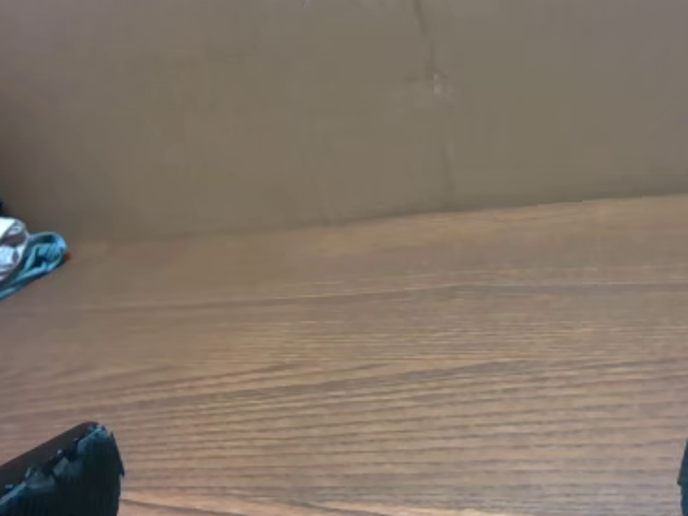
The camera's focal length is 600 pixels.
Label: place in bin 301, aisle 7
Please tell me the depth of the spot at (110, 344) as seen from the camera. Answer in a sentence.
The picture puts the spot at (110, 344) at a depth of 21.5 inches.

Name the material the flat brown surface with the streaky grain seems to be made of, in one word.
wood

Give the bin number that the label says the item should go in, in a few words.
Bin 301

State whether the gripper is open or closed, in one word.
open

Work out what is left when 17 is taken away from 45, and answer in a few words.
28 is left

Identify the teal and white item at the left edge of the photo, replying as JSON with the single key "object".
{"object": "folded cloth"}

